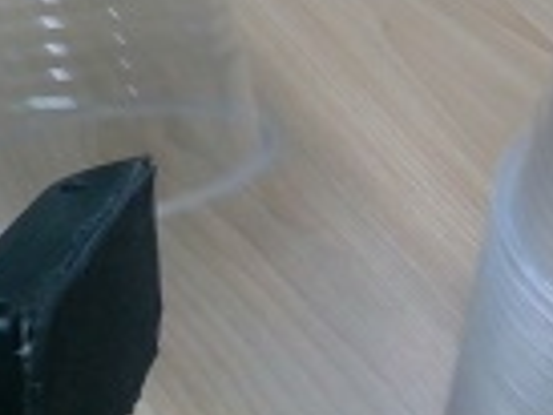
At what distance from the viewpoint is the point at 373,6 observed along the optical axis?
1.251 feet

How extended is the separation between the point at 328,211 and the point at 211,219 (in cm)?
3.9

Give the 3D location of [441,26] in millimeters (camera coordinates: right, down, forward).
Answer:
(72, -78, 371)

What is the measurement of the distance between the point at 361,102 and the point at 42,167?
202 mm

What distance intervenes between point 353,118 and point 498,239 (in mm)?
162

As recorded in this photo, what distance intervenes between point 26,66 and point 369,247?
16.1 cm

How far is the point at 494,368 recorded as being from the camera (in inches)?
7.40

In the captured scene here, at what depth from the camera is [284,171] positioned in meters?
0.310

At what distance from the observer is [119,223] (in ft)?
0.291

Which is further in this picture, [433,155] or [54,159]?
[433,155]

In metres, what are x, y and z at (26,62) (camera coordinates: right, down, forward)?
(-0.040, -0.024, 0.144)

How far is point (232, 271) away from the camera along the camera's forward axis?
0.917 ft

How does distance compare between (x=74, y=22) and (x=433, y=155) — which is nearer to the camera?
(x=74, y=22)

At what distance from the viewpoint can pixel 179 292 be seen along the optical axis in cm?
27.4

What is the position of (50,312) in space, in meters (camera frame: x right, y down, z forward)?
(-0.018, 0.008, 0.073)

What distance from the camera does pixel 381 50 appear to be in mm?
359

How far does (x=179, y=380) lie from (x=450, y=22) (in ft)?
0.670

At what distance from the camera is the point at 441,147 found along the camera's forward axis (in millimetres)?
318

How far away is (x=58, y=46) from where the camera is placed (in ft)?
0.471

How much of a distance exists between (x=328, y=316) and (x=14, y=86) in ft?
0.473
